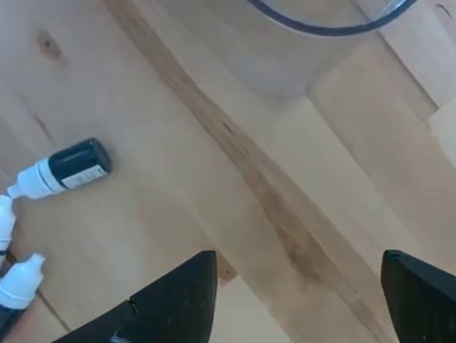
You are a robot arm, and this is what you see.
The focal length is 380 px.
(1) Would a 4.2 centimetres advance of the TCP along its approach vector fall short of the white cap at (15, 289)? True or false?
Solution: True.
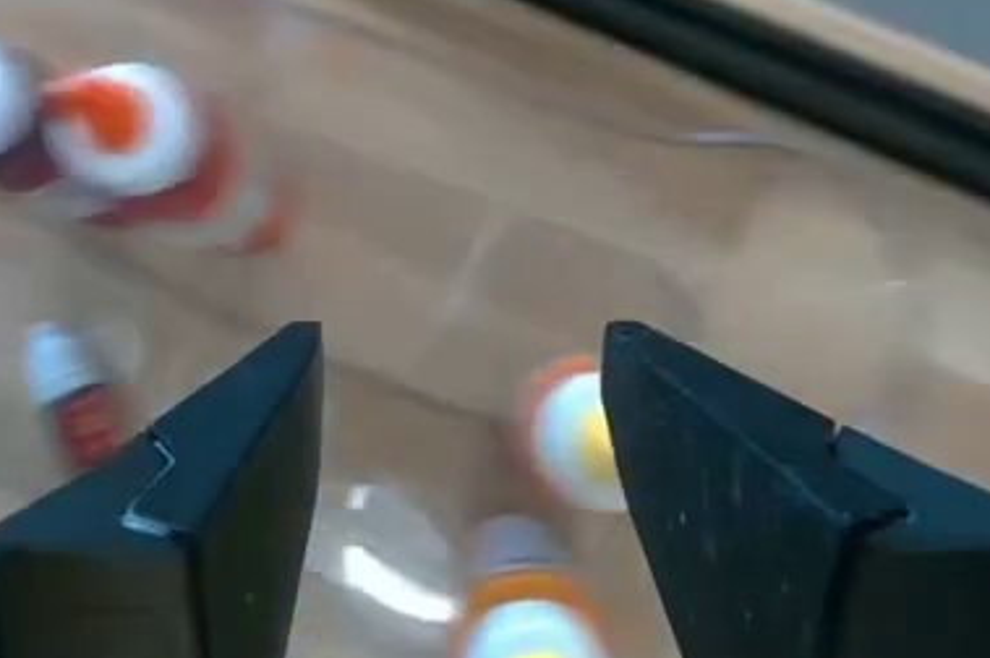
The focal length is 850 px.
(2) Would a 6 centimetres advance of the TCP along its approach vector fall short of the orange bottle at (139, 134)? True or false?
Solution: True.
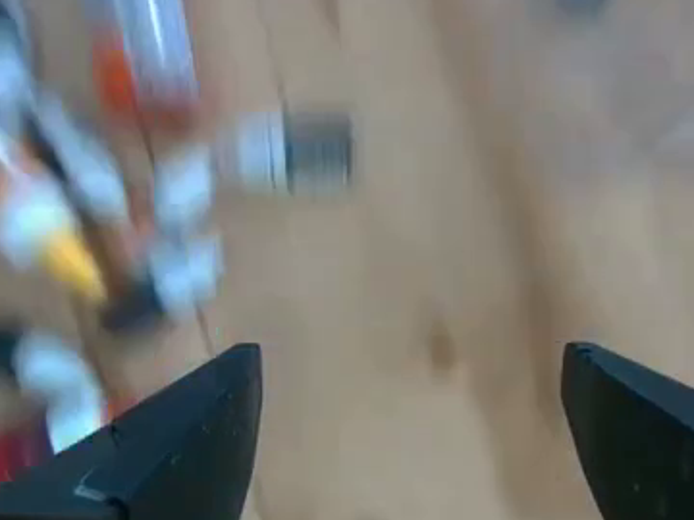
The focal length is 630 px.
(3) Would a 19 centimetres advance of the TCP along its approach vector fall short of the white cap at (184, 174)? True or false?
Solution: False.
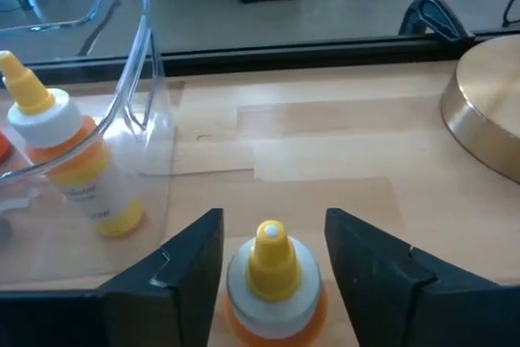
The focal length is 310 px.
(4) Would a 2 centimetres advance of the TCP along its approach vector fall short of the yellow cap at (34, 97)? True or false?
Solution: True.
